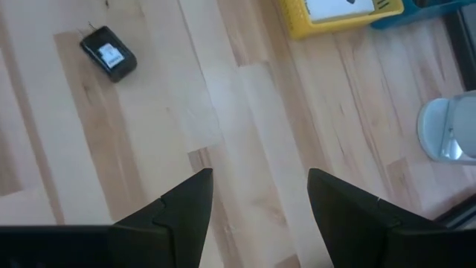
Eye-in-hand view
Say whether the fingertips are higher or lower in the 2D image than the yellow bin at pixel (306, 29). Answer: Lower
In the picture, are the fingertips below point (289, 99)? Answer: Yes
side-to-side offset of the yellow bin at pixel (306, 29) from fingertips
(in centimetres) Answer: 6.6 centimeters right
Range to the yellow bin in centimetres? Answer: 27.2 centimeters
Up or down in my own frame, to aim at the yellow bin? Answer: Up
